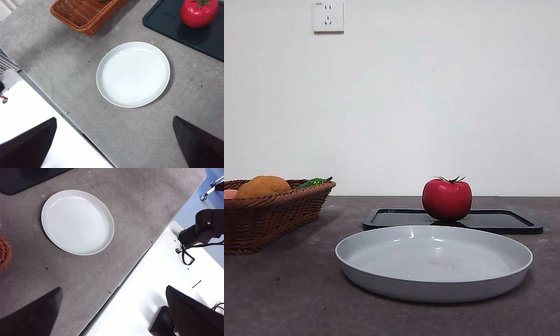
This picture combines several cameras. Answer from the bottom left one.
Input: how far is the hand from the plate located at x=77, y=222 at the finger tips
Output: 33.3 centimetres
